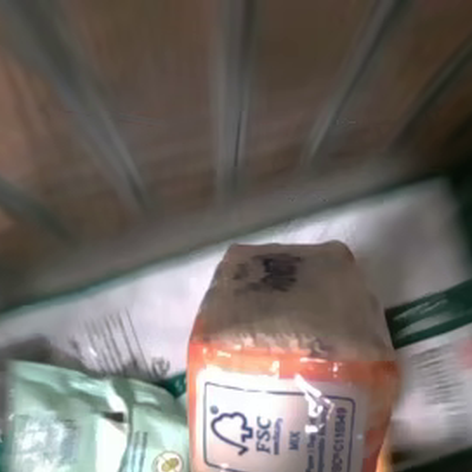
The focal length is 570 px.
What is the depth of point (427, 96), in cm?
18.9
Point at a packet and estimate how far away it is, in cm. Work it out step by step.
Pixel: (294, 379)
Edge pixels: (191, 432), (384, 432)
Apparent size = 384 − 191 = 193 px
Physical size ≈ 2.2 cm
Depth = focal length × physical size / apparent size = 570 × 2.2 / 193 = 6.5 cm
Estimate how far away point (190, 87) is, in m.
0.13
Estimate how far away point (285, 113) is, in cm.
16.7
